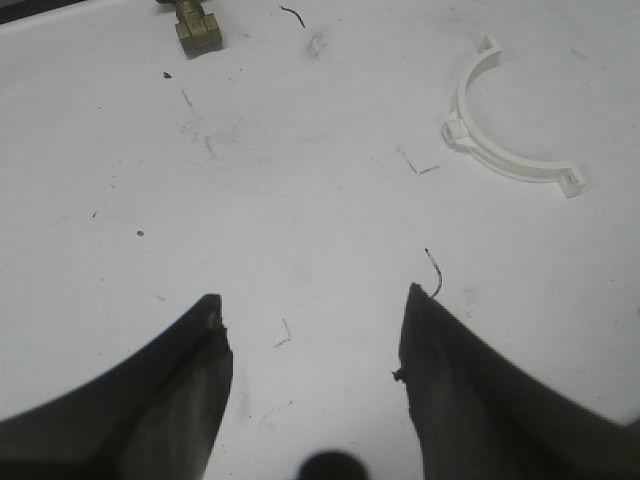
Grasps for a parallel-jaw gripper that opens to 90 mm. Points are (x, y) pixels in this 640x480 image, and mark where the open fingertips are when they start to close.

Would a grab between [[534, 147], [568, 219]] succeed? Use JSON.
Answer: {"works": true}

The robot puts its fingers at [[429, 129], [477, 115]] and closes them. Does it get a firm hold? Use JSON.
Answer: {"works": true}

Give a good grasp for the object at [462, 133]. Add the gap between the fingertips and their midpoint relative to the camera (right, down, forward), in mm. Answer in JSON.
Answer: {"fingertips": [[433, 141], [482, 127]], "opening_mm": 41, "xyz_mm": [106, -64, 380]}

